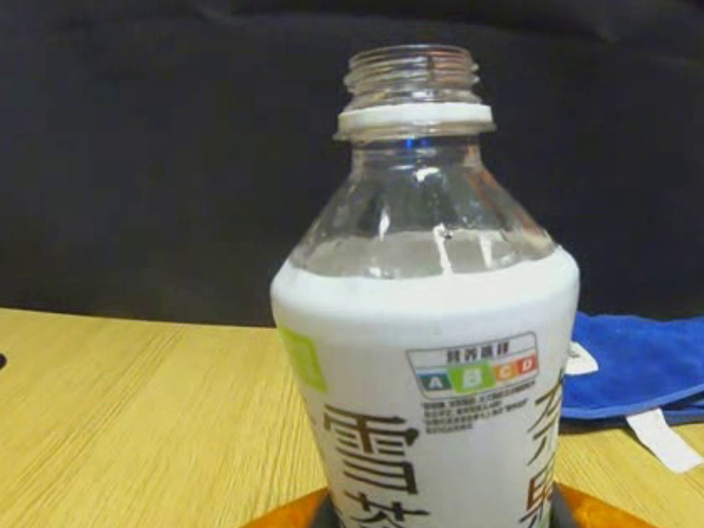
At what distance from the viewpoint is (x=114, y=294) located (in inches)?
18.35

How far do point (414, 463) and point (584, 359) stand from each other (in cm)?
31.9

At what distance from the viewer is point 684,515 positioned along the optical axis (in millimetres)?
200

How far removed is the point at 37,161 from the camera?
0.424 metres

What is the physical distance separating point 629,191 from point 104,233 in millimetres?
458

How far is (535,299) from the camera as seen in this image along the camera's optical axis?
75mm

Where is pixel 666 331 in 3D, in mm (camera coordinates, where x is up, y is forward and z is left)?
(-66, 395, -264)

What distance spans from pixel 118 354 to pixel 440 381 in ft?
1.298

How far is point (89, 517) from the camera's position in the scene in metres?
0.219

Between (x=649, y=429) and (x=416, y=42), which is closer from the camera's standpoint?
(x=649, y=429)

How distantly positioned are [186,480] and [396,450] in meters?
0.223

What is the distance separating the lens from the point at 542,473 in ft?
0.301

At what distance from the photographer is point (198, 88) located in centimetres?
39.8

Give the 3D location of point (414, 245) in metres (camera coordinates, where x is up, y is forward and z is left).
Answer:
(0.003, 0.081, -0.009)

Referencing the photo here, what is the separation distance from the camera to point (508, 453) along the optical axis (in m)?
0.082

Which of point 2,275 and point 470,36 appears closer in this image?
point 470,36

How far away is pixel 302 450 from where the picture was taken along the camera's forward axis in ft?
0.953

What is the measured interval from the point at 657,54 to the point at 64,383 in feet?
1.806

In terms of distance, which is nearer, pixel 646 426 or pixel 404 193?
pixel 404 193

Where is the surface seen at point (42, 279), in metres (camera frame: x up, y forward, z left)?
(-0.016, 0.465, 0.306)

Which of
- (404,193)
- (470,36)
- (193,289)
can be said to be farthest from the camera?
(193,289)

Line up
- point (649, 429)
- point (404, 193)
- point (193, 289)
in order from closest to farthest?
1. point (404, 193)
2. point (649, 429)
3. point (193, 289)
